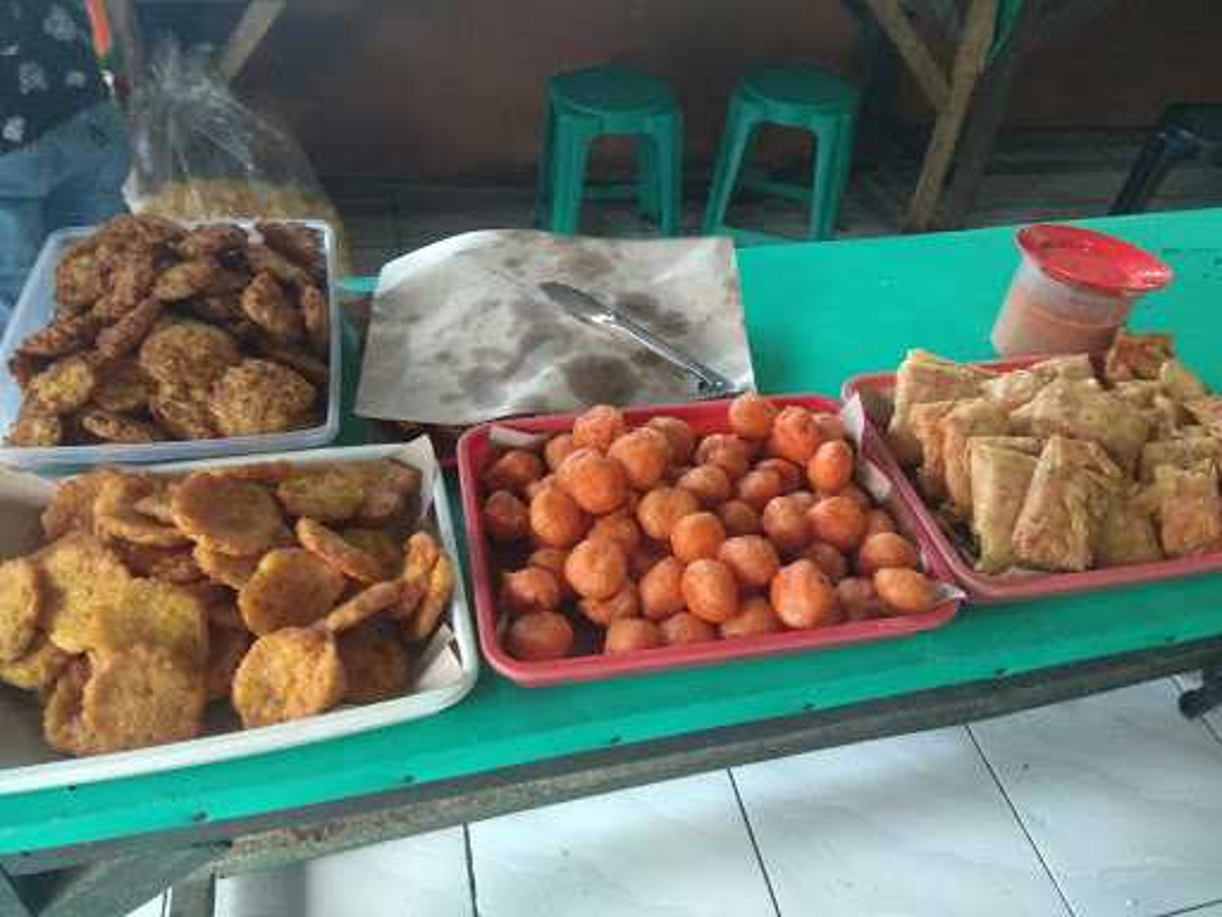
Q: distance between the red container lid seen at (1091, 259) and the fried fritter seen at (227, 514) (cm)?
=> 72.9 cm.
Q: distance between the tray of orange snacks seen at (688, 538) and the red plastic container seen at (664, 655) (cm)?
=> 8.4 cm.
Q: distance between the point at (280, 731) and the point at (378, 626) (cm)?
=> 10.0 cm.
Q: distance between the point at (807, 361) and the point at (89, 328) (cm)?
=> 58.5 cm.
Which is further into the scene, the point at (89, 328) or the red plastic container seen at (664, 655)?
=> The point at (89, 328).
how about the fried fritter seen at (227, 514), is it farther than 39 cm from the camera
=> Yep.
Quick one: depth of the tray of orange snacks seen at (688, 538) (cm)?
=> 82.0 cm.
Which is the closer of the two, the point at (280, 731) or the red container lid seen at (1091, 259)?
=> The point at (280, 731).
